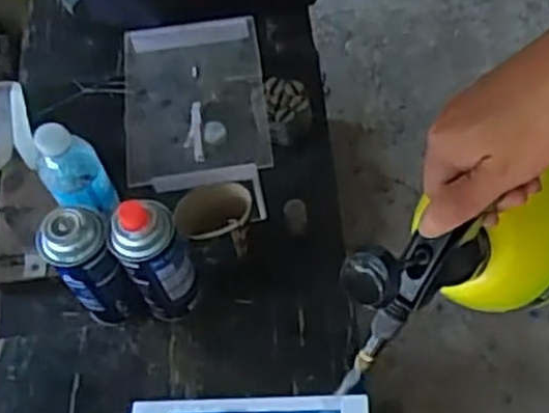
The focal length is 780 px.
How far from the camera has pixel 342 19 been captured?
1880 millimetres

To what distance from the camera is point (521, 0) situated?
180.6 centimetres

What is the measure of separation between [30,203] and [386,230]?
81.9 cm

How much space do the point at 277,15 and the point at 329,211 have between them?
323 millimetres

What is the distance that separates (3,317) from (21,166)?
181 mm

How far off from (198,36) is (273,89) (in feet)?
0.367

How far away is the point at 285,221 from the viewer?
3.084 feet

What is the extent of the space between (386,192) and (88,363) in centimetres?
87.4

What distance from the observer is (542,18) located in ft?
5.853

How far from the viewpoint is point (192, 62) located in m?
0.987

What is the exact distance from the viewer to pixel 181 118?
898 millimetres

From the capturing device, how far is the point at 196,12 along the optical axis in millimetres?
1073

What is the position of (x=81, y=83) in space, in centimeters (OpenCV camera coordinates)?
(-26.0, -16.7, 109.1)

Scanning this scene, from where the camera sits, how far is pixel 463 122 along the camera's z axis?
44.3 cm

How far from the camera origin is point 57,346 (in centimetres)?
90.5

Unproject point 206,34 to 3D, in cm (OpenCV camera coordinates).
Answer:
(-8.1, -21.0, 97.2)

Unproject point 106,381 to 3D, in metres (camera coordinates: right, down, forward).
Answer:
(-0.183, 0.192, 0.878)

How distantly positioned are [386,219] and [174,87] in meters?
0.781
